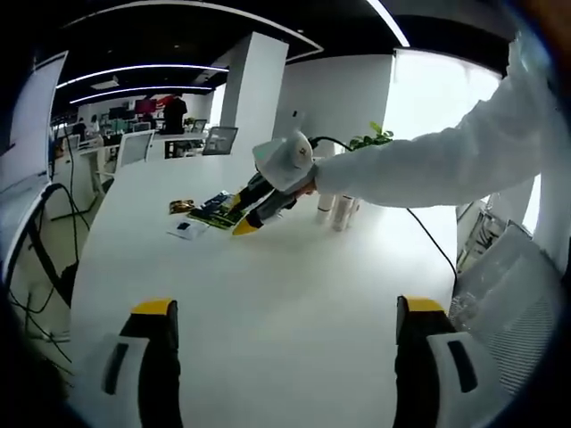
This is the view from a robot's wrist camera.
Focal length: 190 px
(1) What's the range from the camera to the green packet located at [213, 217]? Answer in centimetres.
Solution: 37.9 cm.
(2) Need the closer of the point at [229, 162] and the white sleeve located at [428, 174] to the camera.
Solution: The white sleeve located at [428, 174].
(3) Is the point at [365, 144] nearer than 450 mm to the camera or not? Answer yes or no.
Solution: No.
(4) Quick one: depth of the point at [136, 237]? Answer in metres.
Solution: 0.266 m.
